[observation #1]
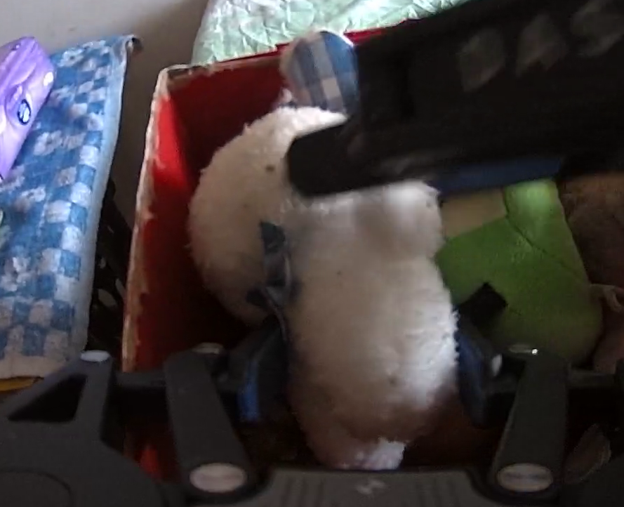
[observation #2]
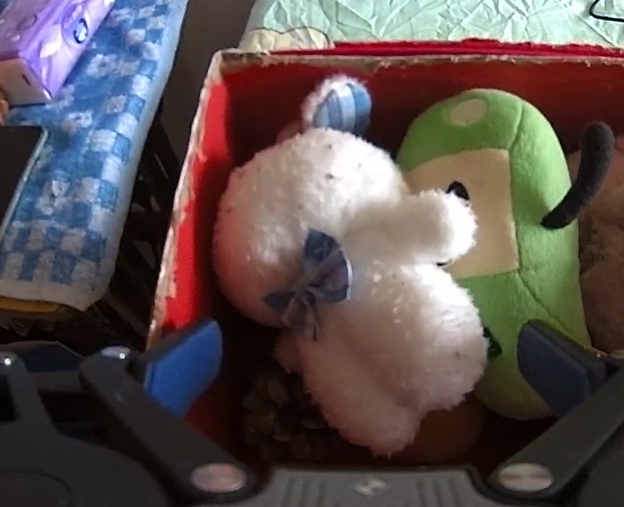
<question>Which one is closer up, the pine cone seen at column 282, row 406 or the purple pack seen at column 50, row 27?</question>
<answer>the pine cone</answer>
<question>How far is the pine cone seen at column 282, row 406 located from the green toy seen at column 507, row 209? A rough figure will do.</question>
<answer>approximately 127 millimeters</answer>
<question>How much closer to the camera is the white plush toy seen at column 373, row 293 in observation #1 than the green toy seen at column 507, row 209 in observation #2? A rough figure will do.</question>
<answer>45 millimeters</answer>
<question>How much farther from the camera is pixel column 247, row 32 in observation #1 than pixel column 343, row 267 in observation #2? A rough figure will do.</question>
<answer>311 millimeters</answer>
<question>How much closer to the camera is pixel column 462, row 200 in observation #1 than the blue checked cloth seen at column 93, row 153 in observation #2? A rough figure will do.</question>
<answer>219 millimeters</answer>
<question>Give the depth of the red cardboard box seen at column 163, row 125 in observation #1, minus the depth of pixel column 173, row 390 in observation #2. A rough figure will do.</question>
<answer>78 millimeters</answer>
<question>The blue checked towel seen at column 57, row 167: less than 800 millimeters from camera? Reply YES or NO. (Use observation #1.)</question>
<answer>YES</answer>
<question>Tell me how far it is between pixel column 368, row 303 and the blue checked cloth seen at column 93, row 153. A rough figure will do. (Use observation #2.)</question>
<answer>approximately 309 millimeters</answer>
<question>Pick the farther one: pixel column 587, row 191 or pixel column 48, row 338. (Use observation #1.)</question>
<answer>pixel column 48, row 338</answer>
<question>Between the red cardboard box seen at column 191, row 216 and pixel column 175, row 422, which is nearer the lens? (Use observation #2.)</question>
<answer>pixel column 175, row 422</answer>
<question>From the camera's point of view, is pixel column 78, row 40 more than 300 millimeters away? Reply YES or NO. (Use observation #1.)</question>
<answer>YES</answer>
